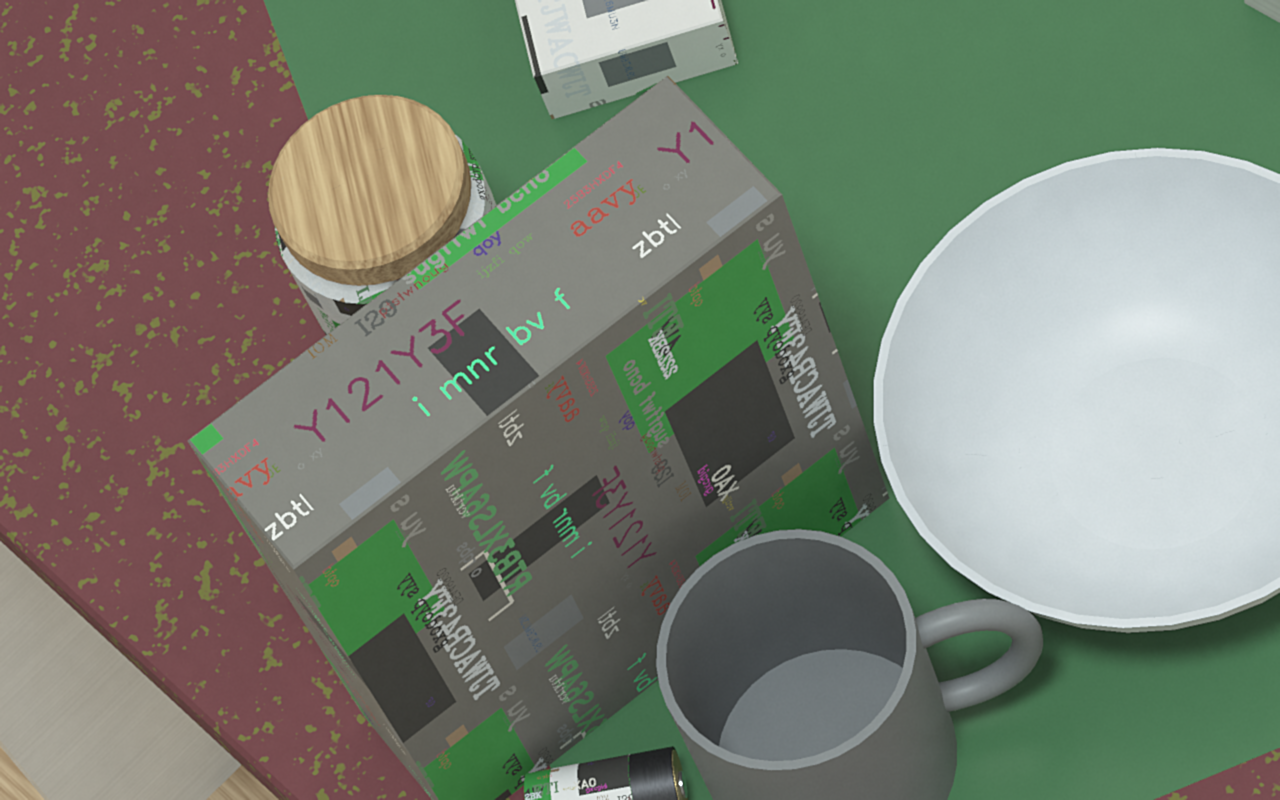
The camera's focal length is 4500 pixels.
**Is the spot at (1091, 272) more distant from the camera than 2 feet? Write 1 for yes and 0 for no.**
1

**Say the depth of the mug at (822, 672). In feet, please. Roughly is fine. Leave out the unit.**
5

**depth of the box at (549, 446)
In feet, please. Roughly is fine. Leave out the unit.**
4

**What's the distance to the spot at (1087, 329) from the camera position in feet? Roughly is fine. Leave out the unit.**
5

